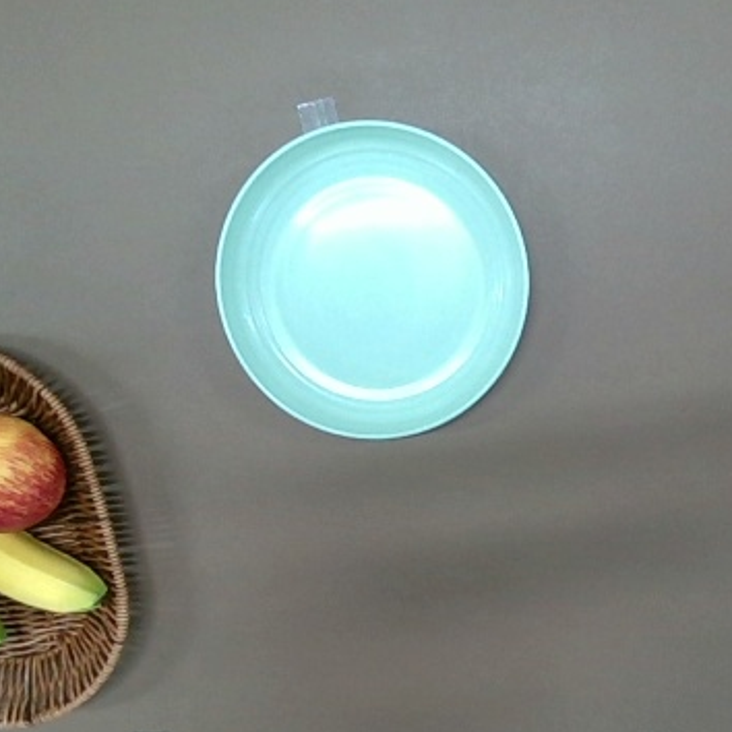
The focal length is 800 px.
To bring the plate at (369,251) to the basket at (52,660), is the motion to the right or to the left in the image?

left

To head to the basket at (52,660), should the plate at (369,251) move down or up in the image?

down

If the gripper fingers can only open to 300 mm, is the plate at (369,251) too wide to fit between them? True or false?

false

